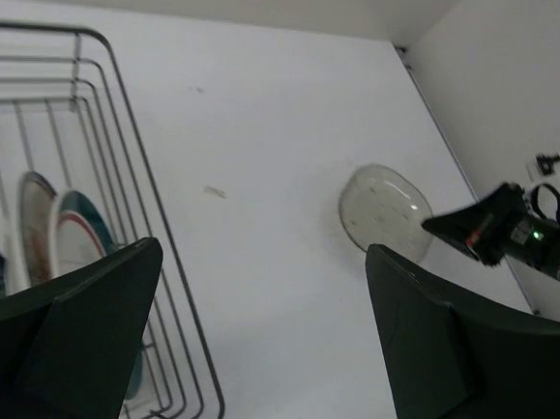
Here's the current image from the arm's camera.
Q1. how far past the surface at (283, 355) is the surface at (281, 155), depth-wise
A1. About 4.8 inches

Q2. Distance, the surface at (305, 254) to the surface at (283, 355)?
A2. About 5.5 inches

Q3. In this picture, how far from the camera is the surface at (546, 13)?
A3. About 27.5 inches

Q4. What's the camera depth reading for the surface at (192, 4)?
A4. About 23.0 inches

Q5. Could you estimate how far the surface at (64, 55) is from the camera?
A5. About 19.0 inches

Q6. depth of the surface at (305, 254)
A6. About 21.1 inches

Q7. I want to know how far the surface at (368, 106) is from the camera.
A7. About 29.2 inches

